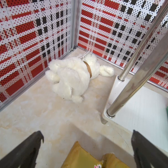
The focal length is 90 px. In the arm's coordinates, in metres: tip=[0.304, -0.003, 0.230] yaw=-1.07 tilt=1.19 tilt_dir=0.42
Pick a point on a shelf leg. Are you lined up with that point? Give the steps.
Shelf leg: at (131, 87)
Going straight down, the gripper lands at: (72, 154)
Gap right in the picture ≈ 0.098 m
Gap up in the picture ≈ 0.092 m
Picture right, in the arm's axes = (cos(yaw), sin(yaw)) = (cos(-1.07), sin(-1.07)) = (0.480, -0.877)
Picture up, in the arm's axes = (-sin(yaw), cos(yaw)) = (0.877, 0.480)
Move = gap right × picture right + gap up × picture up = 0.098 × (0.480, -0.877) + 0.092 × (0.877, 0.480) = (0.128, -0.042) m
Goal = tip + move = (0.304, -0.003) + (0.128, -0.042) = (0.432, -0.045) m
Distance to move = √(0.128² + (-0.042)²) = 0.135 m
Lined up (within 0.02 m)? 0.135 ≥ 0.02, so no
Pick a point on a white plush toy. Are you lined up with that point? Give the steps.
White plush toy: at (74, 77)
Going straight down, the gripper lands at: (72, 154)
Gap right in the picture ≈ -0.011 m (measured in the arm's xy plane; from this camera angle, the point appears right of the landing spot)
Gap up in the picture ≈ 0.184 m
Picture right, in the arm's axes = (cos(yaw), sin(yaw)) = (cos(-1.07), sin(-1.07)) = (0.480, -0.877)
Picture up, in the arm's axes = (-sin(yaw), cos(yaw)) = (0.877, 0.480)
Move = gap right × picture right + gap up × picture up = -0.011 × (0.480, -0.877) + 0.184 × (0.877, 0.480) = (0.156, 0.098) m
Goal = tip + move = (0.304, -0.003) + (0.156, 0.098) = (0.460, 0.095) m
Distance to move = √(0.156² + 0.098²) = 0.184 m
Lined up (within 0.02 m)? 0.184 ≥ 0.02, so no
